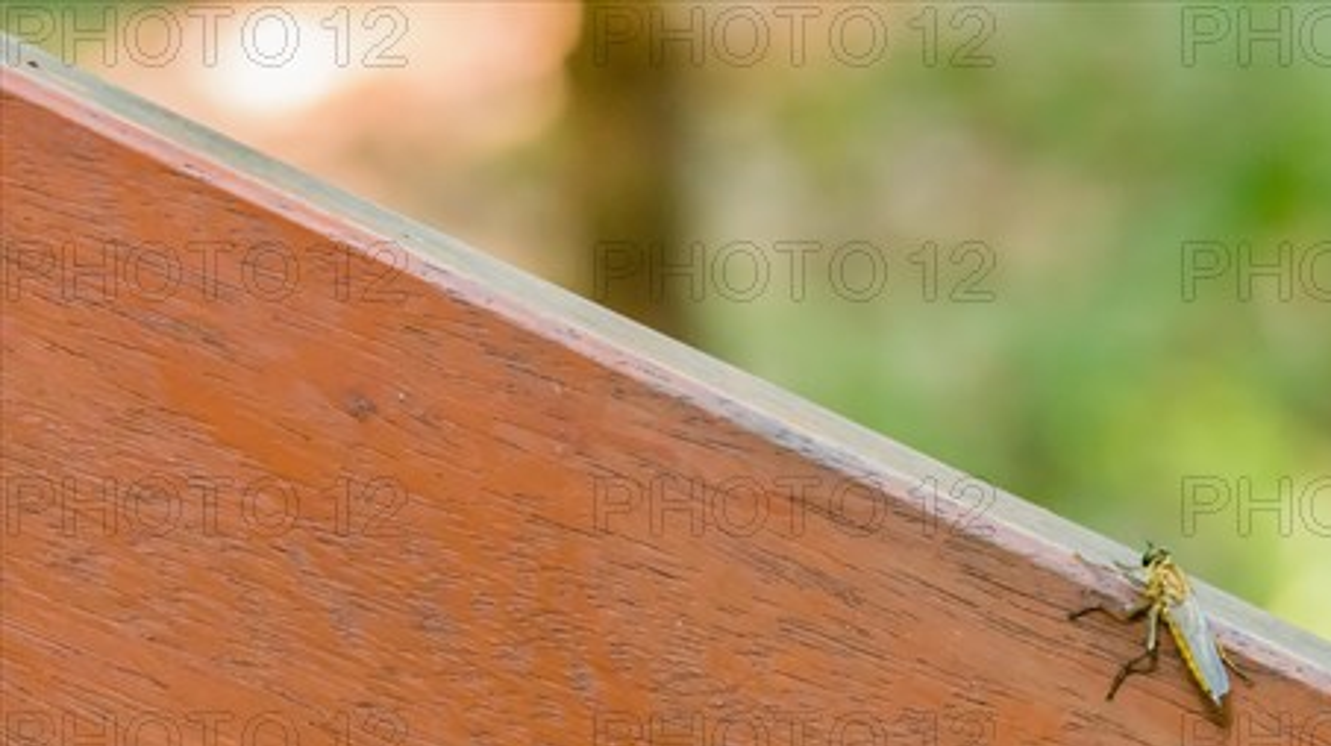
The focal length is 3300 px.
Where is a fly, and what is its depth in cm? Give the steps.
Position in the image: (1182, 629)
Opposite edges: (1123, 565), (1229, 723)
Apparent size = √((1229 - 1123)² + (723 - 565)²) = 190 px
Physical size ≈ 2.2 cm
Distance = focal length × physical size / apparent size = 3300 × 2.2 / 190 = 38.2 cm
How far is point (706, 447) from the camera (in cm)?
36.5
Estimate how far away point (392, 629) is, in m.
0.362
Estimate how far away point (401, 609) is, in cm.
36.2
